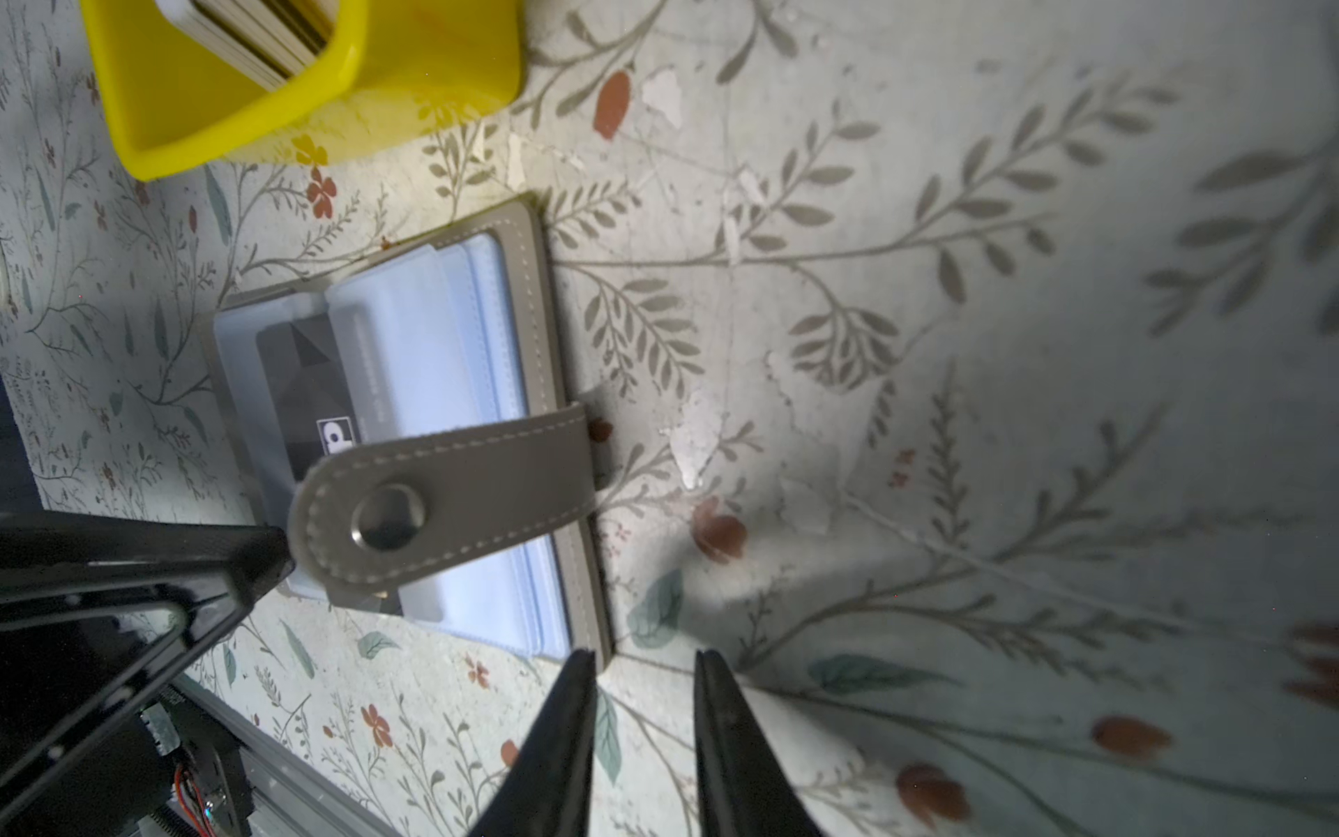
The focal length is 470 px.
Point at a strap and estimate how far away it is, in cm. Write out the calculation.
Pixel: (485, 486)
Endpoints: (289, 534), (592, 475)
Size in the image = sqrt((592 - 289)**2 + (534 - 475)**2) = 309 px
Real size ~ 4.9 cm
Distance = focal length * real size / size in the image = 470 * 4.9 / 309 = 7.5 cm
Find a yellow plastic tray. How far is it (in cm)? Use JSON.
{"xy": [415, 68], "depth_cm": 7.2}
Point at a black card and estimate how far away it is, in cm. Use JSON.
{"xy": [300, 353], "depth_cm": 13.7}
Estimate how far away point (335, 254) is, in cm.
14.0
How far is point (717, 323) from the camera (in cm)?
8.7
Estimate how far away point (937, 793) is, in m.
0.084
